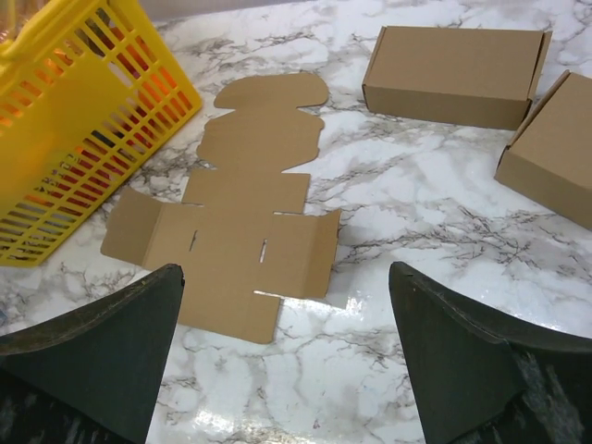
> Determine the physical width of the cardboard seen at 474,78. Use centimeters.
10.5 cm
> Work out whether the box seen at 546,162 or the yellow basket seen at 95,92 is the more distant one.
the yellow basket
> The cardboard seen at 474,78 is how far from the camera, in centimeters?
39.1 cm
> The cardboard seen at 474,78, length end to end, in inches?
7.1 in
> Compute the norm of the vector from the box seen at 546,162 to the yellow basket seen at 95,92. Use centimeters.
49.6 cm
